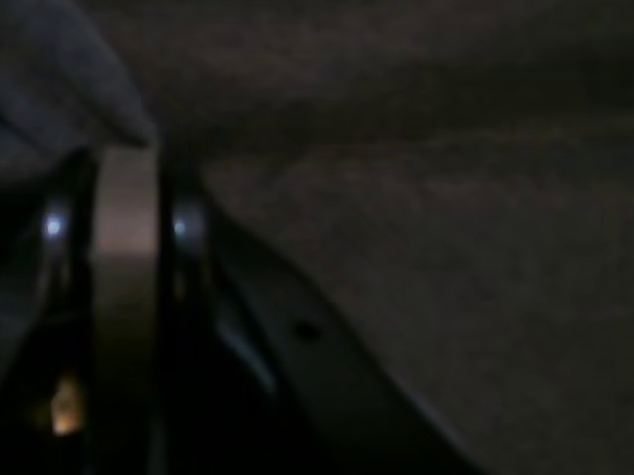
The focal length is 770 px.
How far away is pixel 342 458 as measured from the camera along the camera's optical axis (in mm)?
66

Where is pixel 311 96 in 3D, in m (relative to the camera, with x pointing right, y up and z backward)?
(-0.002, 0.029, -0.167)

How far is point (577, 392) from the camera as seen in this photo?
0.590 ft

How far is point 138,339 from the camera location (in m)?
0.09

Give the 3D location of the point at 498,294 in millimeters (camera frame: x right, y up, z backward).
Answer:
(37, -12, -176)

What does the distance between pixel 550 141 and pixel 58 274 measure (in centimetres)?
12.4

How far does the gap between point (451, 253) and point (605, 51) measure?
5.4 cm

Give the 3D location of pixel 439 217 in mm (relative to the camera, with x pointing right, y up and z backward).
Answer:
(24, 4, -174)

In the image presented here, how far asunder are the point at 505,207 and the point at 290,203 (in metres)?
0.05

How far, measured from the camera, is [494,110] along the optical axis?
0.581 ft

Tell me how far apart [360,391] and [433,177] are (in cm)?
10.5

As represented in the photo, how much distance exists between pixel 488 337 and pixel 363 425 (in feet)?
0.36

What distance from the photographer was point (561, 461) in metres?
0.18

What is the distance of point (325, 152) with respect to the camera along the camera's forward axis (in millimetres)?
168

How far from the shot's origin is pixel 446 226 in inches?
6.86

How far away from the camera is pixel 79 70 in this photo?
0.14 m

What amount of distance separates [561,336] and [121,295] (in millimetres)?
115

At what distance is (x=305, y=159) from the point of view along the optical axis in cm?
16.7
